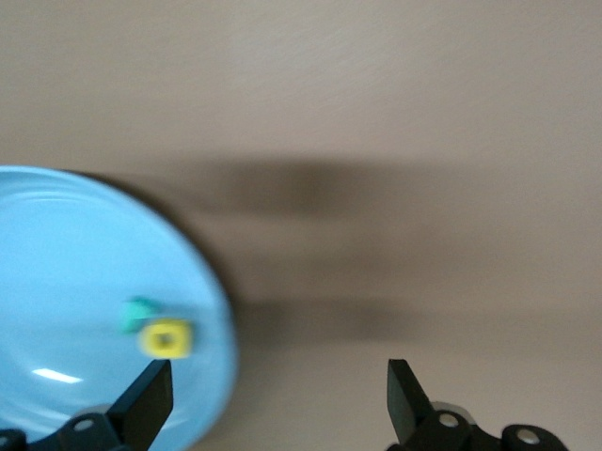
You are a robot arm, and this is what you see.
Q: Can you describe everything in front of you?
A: A shiny blue round dish sits at the left on a plain beige surface, with a small yellow piece and a teal piece in it. Two black gripper fingers reach in from the bottom, and soft shadows fall across the surface to the right of the dish.
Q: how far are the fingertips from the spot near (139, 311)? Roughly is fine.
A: ~103 millimetres
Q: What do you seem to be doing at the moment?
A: I seem to be picking up or placing small objects at a round dish, though a single photo doesn't show which.
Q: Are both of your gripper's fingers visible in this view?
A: Yes, both fingers can be seen along the bottom of the view.
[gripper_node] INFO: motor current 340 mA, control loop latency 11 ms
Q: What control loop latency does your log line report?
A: The log line reports a control loop latency of 11 ms.
